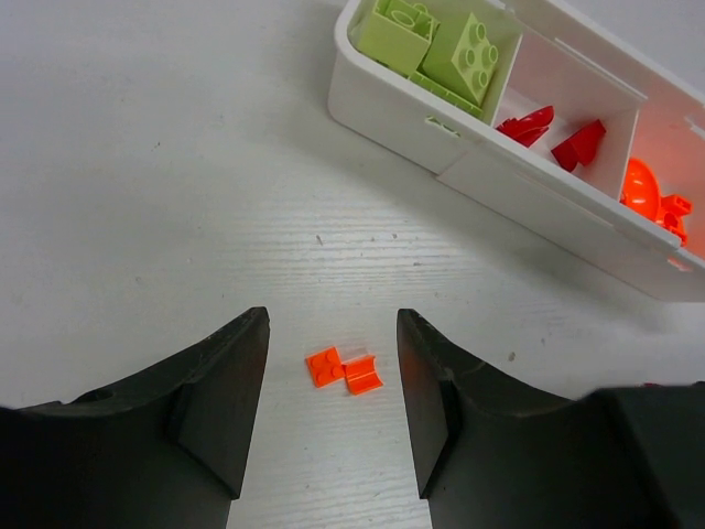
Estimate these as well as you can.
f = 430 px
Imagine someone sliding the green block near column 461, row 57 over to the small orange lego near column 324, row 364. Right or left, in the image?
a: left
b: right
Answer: a
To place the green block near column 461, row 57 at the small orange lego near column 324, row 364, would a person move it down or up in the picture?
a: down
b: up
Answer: a
